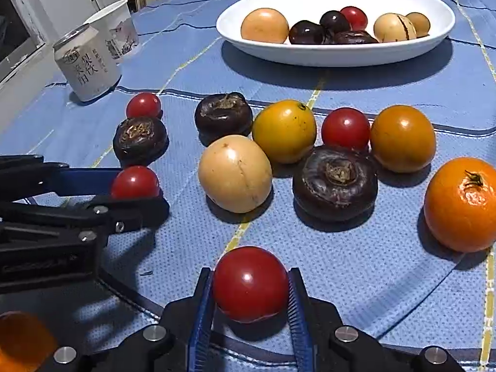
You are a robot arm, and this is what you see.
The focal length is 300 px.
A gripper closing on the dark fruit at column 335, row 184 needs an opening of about 42 mm.
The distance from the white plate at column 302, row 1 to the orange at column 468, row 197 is 360 mm.
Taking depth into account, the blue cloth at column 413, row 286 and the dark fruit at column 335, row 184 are 61 mm apart.
